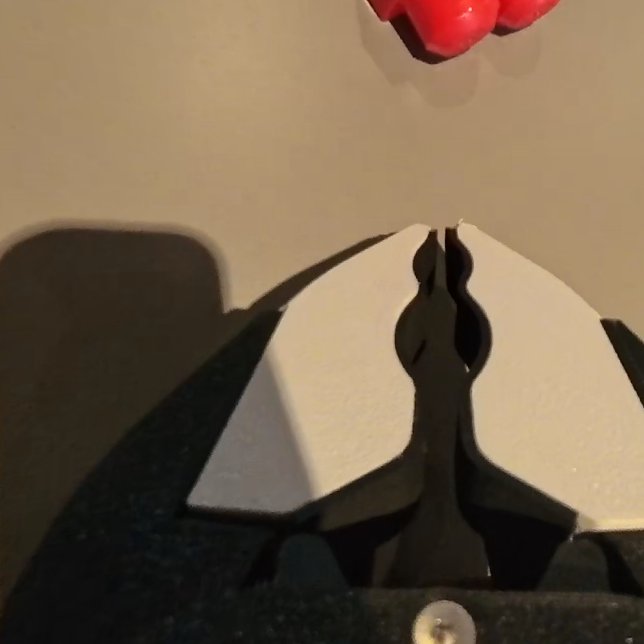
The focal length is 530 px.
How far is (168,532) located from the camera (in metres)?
0.069

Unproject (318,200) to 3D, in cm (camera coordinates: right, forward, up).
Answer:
(0.0, 15.1, 3.6)

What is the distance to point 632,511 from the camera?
59 mm

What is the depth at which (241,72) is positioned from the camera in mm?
154

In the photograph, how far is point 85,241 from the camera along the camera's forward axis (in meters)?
0.141

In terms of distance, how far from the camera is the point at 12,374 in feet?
0.442

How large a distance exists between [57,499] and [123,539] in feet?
0.236

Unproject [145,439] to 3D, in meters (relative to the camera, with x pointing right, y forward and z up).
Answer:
(-0.022, 0.080, -0.015)

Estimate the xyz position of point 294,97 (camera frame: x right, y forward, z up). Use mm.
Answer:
(-7, 155, 67)

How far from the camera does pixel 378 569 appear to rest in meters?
0.139

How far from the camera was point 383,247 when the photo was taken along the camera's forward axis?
11.1 centimetres

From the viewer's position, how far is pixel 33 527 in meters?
0.131

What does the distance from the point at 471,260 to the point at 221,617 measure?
7.3cm

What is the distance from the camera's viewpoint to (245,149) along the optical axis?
0.493 feet
